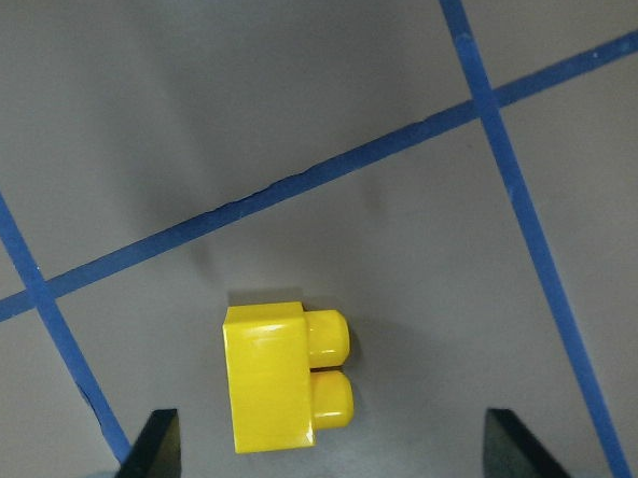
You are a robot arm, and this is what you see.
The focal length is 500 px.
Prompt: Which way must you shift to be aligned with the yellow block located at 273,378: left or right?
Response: left

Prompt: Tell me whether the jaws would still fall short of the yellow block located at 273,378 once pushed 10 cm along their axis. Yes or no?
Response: No

